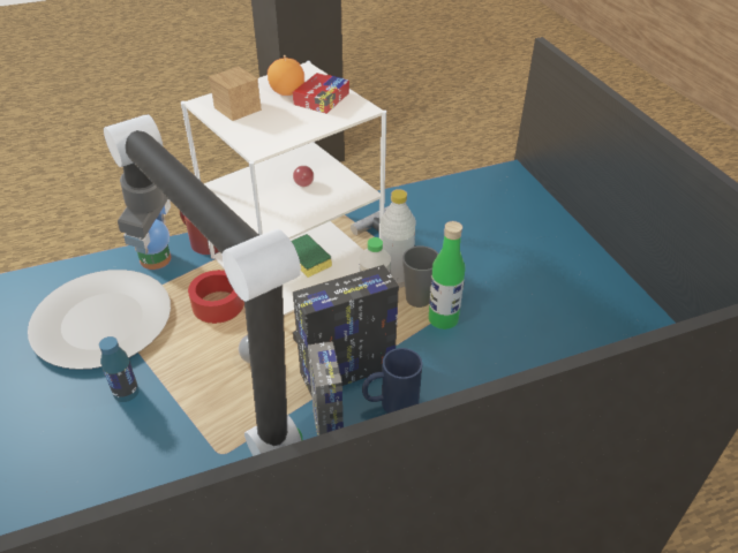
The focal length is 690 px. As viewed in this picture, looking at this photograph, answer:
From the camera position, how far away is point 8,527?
104.9 centimetres

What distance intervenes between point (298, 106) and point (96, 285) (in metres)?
0.568

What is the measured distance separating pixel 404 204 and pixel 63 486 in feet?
2.487

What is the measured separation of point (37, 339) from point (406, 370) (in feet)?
2.292

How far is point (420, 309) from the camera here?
139.3 centimetres

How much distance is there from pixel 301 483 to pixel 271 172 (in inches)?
28.58

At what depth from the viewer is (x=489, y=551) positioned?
49.24 inches

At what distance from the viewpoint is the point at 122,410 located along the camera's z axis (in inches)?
47.54

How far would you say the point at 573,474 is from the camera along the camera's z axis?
3.826 ft

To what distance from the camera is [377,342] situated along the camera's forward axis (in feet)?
3.976

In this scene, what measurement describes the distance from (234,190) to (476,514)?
748mm

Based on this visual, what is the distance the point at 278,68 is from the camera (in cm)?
123.1

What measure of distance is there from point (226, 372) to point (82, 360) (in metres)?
0.266

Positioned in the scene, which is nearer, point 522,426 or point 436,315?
point 522,426

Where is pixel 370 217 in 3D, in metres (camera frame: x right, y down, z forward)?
(0.004, -0.134, 1.571)

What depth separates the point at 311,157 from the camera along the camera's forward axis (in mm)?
1457

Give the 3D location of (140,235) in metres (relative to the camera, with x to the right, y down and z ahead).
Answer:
(-0.336, -0.060, 1.021)

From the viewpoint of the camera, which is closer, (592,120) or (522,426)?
(522,426)

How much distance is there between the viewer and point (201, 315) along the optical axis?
4.441 ft

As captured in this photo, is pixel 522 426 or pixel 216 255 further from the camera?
pixel 216 255

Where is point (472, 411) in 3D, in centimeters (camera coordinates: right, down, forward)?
(13.6, 17.9, 91.7)

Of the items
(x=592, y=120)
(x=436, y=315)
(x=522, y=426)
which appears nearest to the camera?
(x=522, y=426)

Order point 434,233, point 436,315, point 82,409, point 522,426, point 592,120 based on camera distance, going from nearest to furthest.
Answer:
point 522,426, point 82,409, point 436,315, point 592,120, point 434,233
